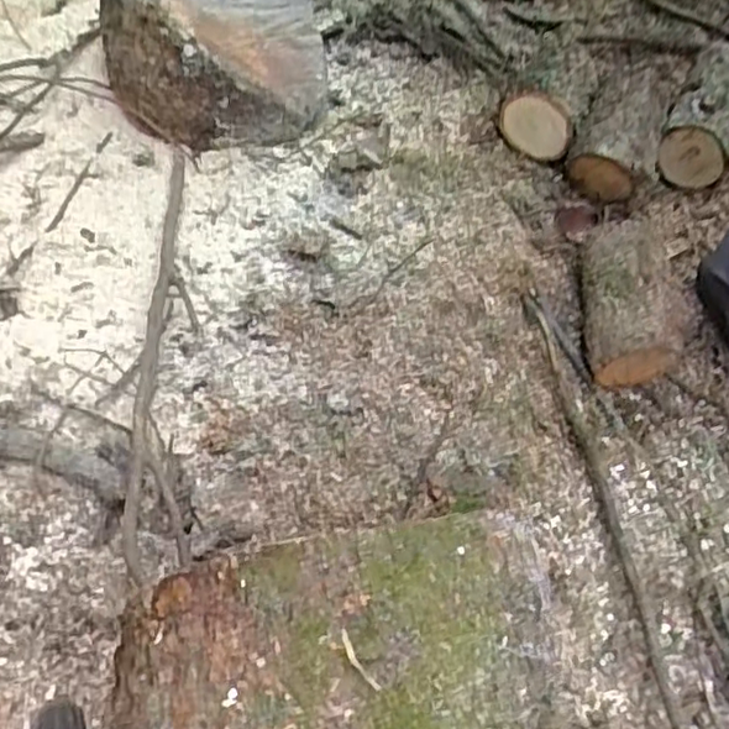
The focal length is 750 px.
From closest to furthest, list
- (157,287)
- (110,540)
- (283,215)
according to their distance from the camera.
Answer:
(110,540)
(157,287)
(283,215)

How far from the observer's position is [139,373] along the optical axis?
938 millimetres

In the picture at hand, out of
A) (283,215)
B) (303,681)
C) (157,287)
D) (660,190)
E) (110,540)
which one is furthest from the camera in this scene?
(660,190)

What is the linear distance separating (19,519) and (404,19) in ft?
4.206

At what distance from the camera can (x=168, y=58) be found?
3.666 feet

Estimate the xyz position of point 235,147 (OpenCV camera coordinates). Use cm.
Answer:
(-20.8, -35.0, 121.8)

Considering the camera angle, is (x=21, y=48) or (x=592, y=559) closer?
(x=592, y=559)

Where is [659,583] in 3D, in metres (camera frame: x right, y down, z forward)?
(0.339, 0.252, 0.868)

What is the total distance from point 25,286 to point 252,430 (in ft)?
1.248

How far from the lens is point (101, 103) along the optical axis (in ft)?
3.809

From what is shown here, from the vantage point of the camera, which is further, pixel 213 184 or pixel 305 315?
pixel 213 184

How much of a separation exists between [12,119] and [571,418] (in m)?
0.923

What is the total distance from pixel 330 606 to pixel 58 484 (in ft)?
1.555

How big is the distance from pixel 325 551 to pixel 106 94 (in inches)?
36.46

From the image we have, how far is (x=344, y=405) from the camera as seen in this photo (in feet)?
3.139

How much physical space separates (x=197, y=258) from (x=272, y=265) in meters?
0.107

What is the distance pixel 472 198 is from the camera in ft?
4.183

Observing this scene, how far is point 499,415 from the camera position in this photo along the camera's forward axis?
3.223ft

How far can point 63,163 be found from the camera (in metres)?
1.125

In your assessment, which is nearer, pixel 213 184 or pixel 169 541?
pixel 169 541

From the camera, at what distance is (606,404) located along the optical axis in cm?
101.7

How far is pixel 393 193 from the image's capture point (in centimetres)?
125.1

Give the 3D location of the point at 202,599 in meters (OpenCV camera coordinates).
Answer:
(-0.109, 0.158, 0.507)
